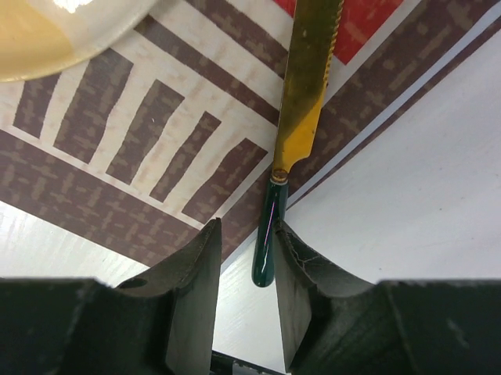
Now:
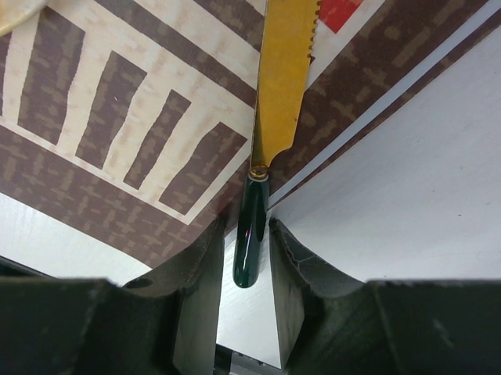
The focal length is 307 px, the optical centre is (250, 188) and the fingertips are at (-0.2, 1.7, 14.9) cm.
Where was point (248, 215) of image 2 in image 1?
[267, 217]
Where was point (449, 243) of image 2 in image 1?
[433, 234]
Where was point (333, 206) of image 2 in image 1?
[337, 207]
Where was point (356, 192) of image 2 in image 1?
[357, 194]
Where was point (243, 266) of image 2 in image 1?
[263, 265]
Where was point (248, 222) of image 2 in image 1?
[267, 223]
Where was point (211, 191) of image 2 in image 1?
[232, 200]
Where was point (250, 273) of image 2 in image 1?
[267, 273]
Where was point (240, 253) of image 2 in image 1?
[260, 253]
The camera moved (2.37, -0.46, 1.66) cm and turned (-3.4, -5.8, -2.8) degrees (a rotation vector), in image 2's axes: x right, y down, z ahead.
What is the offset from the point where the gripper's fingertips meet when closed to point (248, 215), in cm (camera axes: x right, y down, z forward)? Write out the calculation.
Same point in image 1: (267, 217)
Lens distortion: small
Without the rotation = (267, 217) rotated by (3.4, 5.8, 2.8) degrees = (297, 200)
Shift in x = 297 − 248 = 49 px
Pixels from centre = 297 − 250 = 47 px
Depth = (focal length × move right − pixels from centre × move ahead) ÷ shift = (307 × 2.37 − 47 × 1.66) ÷ 49 = (727.59 − 78.02) ÷ 49 = 649.57 ÷ 49 = 13.3 cm
Right of the camera = (x − centre x) × depth ÷ focal length = (248 − 250) × 13.3 ÷ 307 = -0.1 cm
Down from the camera = (y − centre y) × depth ÷ focal length = (215 − 188) × 13.3 ÷ 307 = 1.2 cm
From the fingertips = (right, down, depth) − fingertips = (-0.1, 1.2, 13.3) − (-0.2, 1.7, 14.9) = (0.1, -0.5, -1.6) cm
Would the fingertips close on that exact spot? maybe
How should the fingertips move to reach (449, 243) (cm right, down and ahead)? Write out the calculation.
Same point in image 1: (433, 234)
Lens distortion: small
Without the rotation = (433, 234) rotated by (3.4, 5.8, 2.8) degrees = (474, 228)
Shift in x = 474 − 449 = 25 px
Pixels from centre = 474 − 250 = 224 px
Depth = (focal length × move right − pixels from centre × move ahead) ÷ shift = (307 × 2.37 − 224 × 1.66) ÷ 25 = (727.59 − 371.84) ÷ 25 = 355.75 ÷ 25 = 14.2 cm
Right of the camera ≈ 9.4 cm
Down from the camera ≈ 2.6 cm
From the fingertips = (right, down, depth) − fingertips = (9.4, 2.6, 14.2) − (-0.2, 1.7, 14.9) = (9.6, 0.9, -0.7) cm
Would the fingertips close on that exact spot? no
